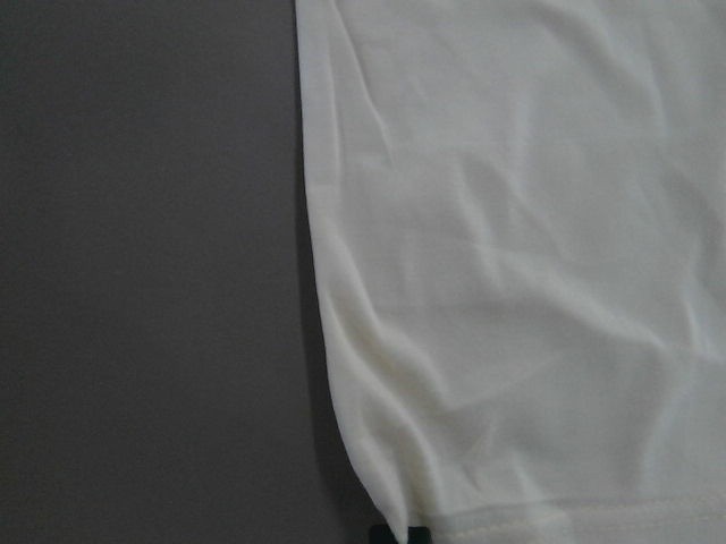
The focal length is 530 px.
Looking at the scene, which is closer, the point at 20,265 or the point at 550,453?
the point at 20,265

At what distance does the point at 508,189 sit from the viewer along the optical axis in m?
0.171

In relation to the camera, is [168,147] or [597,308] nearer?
[168,147]

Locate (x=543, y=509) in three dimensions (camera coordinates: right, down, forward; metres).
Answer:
(0.058, 0.076, 0.170)

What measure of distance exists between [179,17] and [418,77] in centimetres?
7.3

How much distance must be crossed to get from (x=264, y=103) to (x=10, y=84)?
0.071 m

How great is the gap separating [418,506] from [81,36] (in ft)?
0.556

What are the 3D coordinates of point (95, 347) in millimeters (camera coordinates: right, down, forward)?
(-77, 21, 152)

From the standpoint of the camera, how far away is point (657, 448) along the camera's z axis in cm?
17.7

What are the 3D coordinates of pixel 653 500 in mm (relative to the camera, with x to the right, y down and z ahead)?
(98, 76, 178)

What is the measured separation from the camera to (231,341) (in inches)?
6.18

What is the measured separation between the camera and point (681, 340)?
179 millimetres

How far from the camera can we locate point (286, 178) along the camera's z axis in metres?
0.158

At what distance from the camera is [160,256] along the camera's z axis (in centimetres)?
15.4

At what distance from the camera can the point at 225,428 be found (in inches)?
6.18

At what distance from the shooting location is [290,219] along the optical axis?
0.159 meters

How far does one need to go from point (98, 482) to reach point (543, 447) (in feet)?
0.448

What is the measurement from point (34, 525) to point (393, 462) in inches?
4.12

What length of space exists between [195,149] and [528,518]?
0.153 metres

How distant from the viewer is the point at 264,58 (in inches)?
6.16
